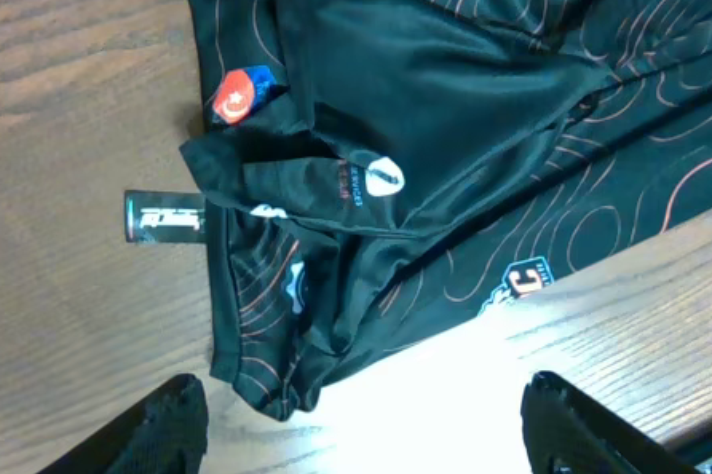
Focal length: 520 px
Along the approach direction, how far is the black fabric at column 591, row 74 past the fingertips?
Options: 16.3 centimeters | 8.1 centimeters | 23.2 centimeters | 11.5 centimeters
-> 23.2 centimeters
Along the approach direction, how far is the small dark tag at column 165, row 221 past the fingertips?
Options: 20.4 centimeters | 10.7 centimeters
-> 20.4 centimeters
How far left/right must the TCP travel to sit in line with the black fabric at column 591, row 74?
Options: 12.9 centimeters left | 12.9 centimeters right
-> 12.9 centimeters right
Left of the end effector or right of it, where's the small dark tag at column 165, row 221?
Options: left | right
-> left
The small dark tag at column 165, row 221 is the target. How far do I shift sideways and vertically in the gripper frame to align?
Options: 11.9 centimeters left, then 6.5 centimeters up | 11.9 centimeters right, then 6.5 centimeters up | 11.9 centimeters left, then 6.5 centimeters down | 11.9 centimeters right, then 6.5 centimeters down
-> 11.9 centimeters left, then 6.5 centimeters down
